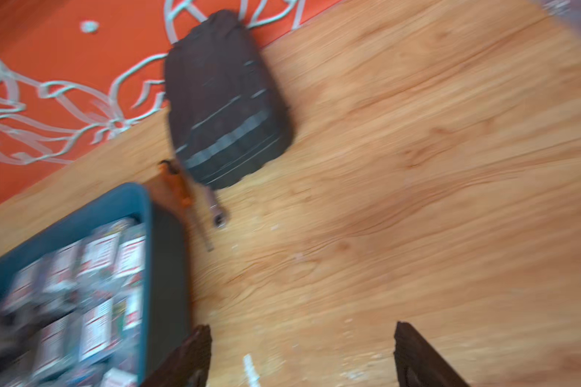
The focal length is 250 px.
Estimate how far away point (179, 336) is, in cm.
23.4
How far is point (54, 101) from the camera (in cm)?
44.1
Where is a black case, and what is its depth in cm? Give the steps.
Pixel: (225, 103)
Edges: (169, 126), (270, 75)
Size in pixels = √((270 − 169)² + (126 − 75)²) = 113 px
Physical size ≈ 13.6 cm
Depth = focal length × physical size / size in pixels = 250 × 13.6 / 113 = 30.1 cm
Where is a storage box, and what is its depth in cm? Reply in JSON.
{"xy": [72, 217], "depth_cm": 30.1}
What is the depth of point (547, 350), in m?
0.160
